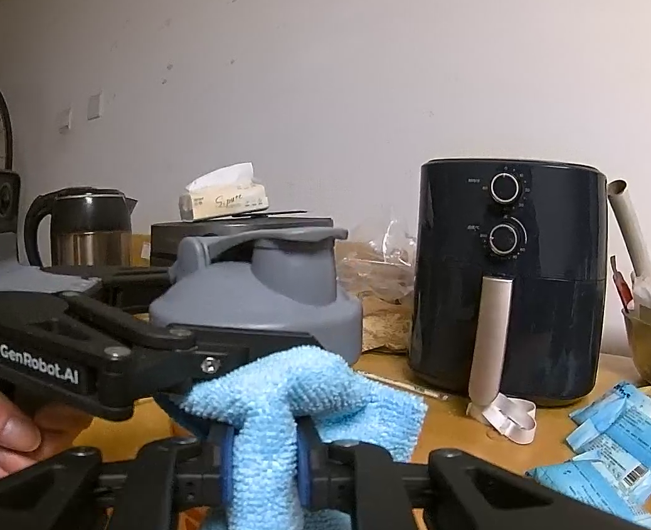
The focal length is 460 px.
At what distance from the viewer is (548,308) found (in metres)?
0.495

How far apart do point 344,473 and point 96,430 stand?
1.367ft

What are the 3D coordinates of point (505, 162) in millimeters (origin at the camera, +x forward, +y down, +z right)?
(504, -120, 210)

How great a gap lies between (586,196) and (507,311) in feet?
0.578

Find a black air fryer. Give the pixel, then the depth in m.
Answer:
[508, 284], 0.464 m

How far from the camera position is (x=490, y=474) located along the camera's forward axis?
78 mm

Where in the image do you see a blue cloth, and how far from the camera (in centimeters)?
(283, 404), 11.0 centimeters

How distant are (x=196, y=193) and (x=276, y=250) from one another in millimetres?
535

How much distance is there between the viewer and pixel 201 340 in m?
0.147

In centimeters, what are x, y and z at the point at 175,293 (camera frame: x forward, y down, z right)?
(18.3, 1.1, -6.1)

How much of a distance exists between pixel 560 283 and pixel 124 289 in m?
0.462

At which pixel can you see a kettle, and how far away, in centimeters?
[88, 231], 77.9 centimeters

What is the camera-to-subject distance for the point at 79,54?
1.619 metres

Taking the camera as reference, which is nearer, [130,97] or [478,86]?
[478,86]

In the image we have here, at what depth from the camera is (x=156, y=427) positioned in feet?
1.428

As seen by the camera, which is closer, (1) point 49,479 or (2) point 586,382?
(1) point 49,479

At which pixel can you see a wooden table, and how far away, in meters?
[561,428], 0.458 meters

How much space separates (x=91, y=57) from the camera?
157.3 cm

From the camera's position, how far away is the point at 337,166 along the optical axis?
3.665 ft

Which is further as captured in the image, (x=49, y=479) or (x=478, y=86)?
(x=478, y=86)

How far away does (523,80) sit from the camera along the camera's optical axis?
0.881 meters
